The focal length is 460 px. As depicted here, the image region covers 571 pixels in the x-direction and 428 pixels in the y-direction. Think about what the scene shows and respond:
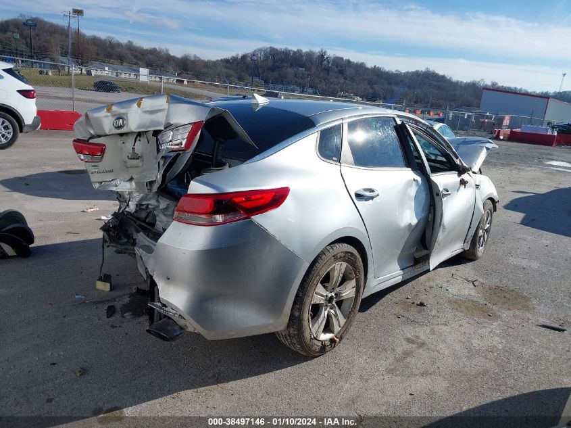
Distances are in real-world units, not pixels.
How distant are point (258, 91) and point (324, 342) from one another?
1826 cm

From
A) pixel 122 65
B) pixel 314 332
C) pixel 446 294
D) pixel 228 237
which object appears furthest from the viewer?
pixel 122 65

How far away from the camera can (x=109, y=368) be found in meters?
3.08

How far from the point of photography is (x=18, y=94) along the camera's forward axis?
423 inches

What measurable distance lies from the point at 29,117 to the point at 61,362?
9801mm

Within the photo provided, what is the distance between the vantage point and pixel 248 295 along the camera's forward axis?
2809 mm

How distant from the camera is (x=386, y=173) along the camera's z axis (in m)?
3.78

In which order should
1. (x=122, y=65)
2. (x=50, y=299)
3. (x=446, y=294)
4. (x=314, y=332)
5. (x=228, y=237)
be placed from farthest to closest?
(x=122, y=65), (x=446, y=294), (x=50, y=299), (x=314, y=332), (x=228, y=237)

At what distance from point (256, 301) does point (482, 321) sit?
243 centimetres

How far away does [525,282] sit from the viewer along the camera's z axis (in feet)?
17.0

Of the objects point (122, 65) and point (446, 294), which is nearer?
point (446, 294)

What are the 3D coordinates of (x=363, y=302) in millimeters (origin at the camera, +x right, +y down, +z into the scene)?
(743, 846, 4367)

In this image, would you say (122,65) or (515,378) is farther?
(122,65)

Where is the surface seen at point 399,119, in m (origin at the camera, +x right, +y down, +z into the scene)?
(1.06, -0.88, 4.23)

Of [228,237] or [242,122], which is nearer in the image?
[228,237]

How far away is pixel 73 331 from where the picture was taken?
3463 millimetres

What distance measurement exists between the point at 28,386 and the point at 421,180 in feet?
11.3

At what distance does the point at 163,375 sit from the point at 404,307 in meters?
2.32

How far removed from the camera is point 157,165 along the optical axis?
3143 millimetres

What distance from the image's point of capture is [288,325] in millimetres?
3088

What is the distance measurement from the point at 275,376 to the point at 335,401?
0.46m

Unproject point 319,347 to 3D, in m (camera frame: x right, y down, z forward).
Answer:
(0.25, 0.97, 3.32)

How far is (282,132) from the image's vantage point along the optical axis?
3.35 meters
